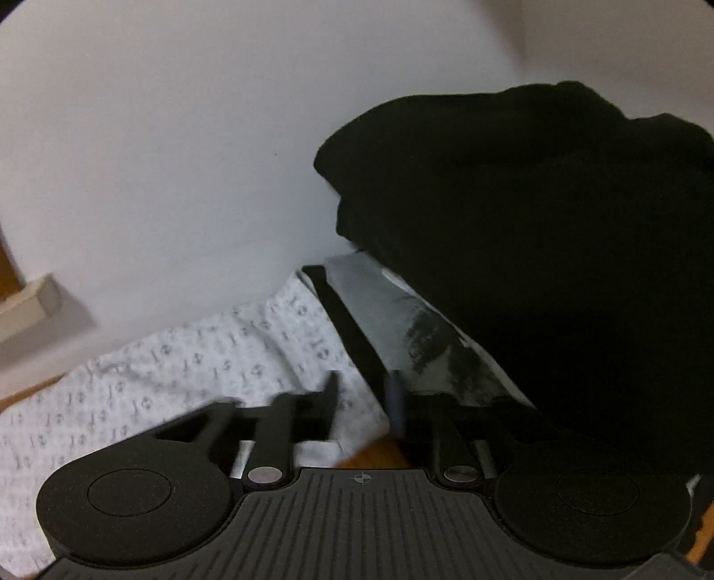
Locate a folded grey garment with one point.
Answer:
[401,321]

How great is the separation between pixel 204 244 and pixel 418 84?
0.230m

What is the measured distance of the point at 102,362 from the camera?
0.239 meters

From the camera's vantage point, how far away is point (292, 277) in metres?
0.298

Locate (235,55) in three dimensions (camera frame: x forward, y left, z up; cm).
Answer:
(18.2, 9.4, 17.9)

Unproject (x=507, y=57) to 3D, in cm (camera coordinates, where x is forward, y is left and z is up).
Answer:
(26.0, -15.2, 25.8)

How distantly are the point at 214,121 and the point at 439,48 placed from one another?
0.678 ft

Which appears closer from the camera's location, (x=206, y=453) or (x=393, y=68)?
(x=206, y=453)

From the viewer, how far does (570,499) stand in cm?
4.6

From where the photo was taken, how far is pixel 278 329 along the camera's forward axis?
0.276m

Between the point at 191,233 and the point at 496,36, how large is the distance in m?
0.350

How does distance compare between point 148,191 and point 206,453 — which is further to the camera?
point 148,191

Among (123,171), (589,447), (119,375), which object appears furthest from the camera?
(119,375)

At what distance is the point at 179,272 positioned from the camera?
0.817ft

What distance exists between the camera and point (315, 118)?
23.4cm

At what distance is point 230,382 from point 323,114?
22.1 centimetres

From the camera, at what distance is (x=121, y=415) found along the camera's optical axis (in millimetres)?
202

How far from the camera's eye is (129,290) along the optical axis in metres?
0.234
